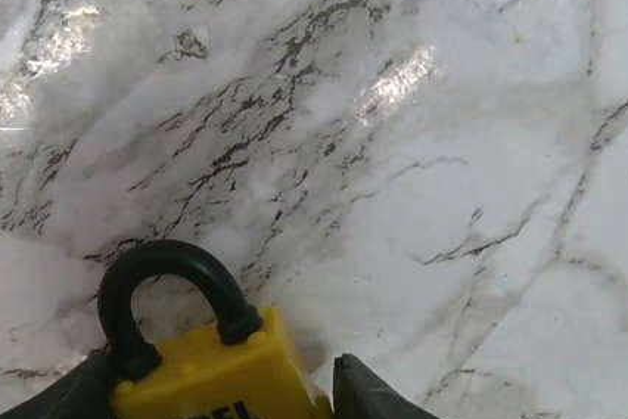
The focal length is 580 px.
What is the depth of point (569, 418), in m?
0.182
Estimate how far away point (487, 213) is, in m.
0.146
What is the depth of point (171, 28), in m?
0.118
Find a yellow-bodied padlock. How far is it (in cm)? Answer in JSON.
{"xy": [223, 413], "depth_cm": 13.3}
